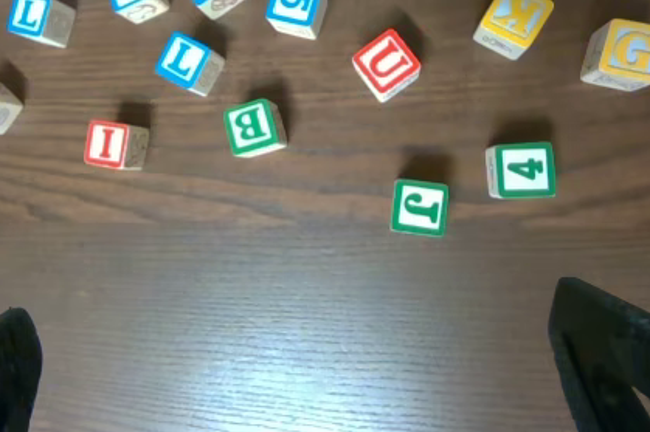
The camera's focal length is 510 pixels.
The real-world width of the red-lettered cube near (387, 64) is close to 3.1 cm.
